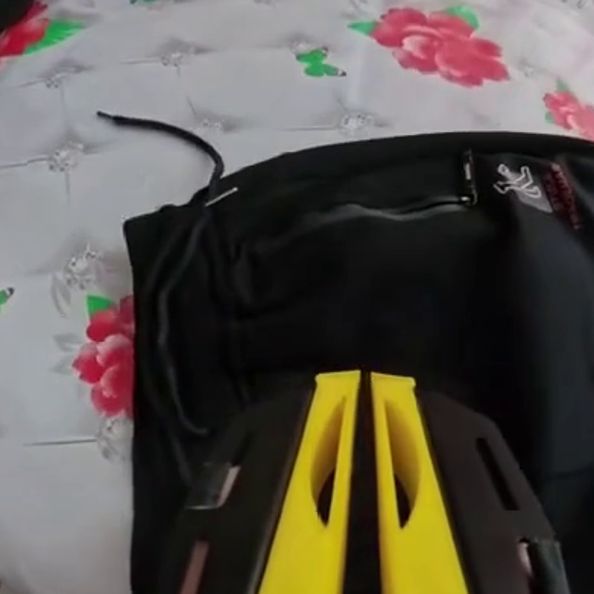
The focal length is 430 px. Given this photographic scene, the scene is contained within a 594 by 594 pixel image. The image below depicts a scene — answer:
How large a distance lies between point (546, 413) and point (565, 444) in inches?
0.82

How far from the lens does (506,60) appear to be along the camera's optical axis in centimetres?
38.3

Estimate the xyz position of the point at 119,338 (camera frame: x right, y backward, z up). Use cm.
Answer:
(-11.0, -25.4, -2.2)

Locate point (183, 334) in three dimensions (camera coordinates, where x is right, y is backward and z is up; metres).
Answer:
(-0.063, -0.233, -0.019)

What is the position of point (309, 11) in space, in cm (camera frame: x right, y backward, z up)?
(0.1, -40.4, 30.0)

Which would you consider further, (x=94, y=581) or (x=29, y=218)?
(x=29, y=218)

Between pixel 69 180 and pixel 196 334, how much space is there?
184 millimetres

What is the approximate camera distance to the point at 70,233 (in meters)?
0.288

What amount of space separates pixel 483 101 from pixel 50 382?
15.96 inches

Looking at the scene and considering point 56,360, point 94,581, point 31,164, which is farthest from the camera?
point 31,164

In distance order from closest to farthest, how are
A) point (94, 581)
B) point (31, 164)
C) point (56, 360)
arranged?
point (94, 581), point (56, 360), point (31, 164)

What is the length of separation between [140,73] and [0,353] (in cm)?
26.3

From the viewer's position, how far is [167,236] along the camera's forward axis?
257 millimetres

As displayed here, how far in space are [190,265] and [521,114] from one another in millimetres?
318

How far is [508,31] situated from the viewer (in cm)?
41.2

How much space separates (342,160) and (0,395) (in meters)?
0.268

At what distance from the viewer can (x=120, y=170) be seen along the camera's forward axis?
0.310 meters

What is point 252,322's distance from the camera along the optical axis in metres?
0.232

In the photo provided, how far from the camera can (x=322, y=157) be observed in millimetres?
285

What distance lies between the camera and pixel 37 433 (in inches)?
8.88

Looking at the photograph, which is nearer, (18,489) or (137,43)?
(18,489)

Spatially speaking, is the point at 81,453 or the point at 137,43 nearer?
the point at 81,453

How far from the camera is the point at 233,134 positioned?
0.322 meters
